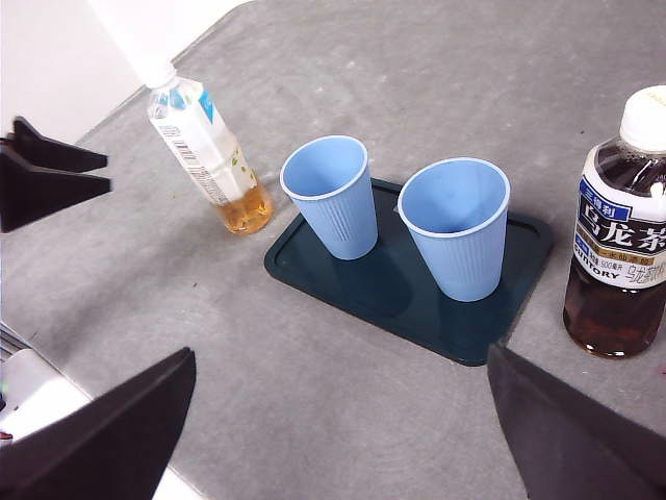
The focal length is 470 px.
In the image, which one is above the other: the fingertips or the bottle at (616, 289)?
the bottle at (616, 289)
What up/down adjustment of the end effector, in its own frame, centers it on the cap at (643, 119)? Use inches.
up by 1.9 in
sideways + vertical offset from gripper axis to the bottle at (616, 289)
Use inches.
right by 6.7 in, down by 2.3 in
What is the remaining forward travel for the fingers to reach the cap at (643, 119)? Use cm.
12.7 cm
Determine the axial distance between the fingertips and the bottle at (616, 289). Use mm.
160 mm
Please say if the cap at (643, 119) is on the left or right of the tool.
right
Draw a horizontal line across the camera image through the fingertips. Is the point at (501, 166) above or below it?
above
